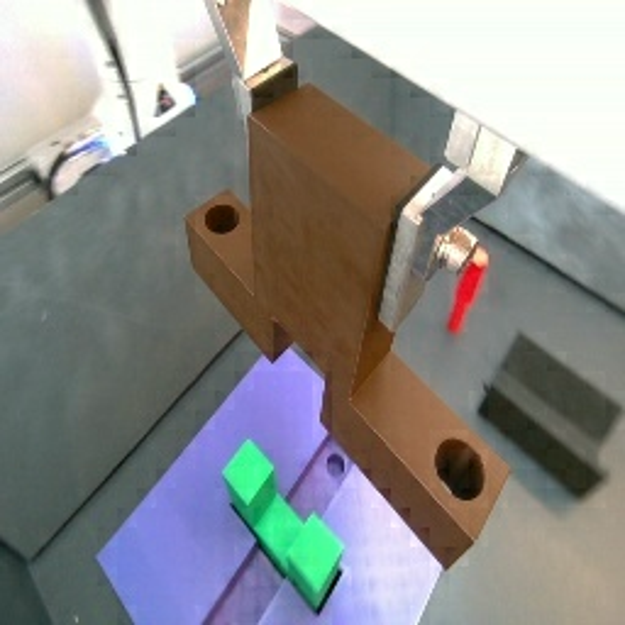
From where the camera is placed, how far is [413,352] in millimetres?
488

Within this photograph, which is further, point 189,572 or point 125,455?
point 125,455

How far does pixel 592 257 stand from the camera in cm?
52.3

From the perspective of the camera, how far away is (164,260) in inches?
17.16

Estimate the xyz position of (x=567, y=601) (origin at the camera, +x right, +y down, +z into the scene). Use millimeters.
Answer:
(245, 200, 353)

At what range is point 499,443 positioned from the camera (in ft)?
1.40

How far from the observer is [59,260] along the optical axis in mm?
368

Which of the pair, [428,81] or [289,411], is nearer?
[428,81]

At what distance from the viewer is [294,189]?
139mm

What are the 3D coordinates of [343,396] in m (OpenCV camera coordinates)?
(0.017, 0.028, 0.174)

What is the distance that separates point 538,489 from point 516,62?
437 mm

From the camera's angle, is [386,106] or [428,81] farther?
[386,106]

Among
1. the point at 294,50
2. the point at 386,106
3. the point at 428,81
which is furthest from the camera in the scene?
the point at 386,106

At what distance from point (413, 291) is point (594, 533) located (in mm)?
390

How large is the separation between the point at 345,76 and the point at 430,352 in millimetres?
349

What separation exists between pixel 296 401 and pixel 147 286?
0.19m

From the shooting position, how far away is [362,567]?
32.2 cm

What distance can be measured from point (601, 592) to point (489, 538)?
100 millimetres

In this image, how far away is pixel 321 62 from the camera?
0.57 meters

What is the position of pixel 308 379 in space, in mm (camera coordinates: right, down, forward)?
(4, 51, 408)

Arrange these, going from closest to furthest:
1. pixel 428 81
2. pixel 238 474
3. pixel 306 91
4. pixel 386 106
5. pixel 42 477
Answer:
pixel 428 81, pixel 306 91, pixel 238 474, pixel 42 477, pixel 386 106

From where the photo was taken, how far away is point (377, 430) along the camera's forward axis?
165 mm

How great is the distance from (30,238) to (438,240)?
0.38 meters
